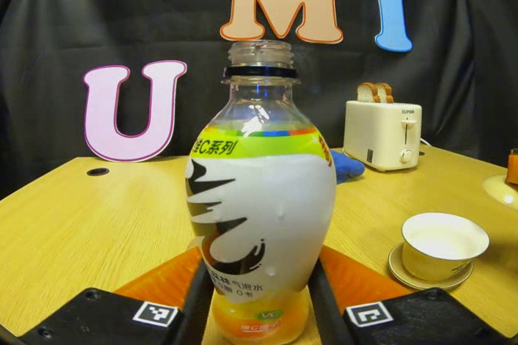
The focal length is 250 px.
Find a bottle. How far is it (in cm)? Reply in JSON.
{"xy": [260, 172], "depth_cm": 8.2}
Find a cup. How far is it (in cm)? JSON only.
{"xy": [446, 239], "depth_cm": 17.8}
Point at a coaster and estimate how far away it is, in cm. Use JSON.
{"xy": [397, 268], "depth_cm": 16.6}
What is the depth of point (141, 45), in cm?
54.8
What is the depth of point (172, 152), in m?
0.622
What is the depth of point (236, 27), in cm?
58.4
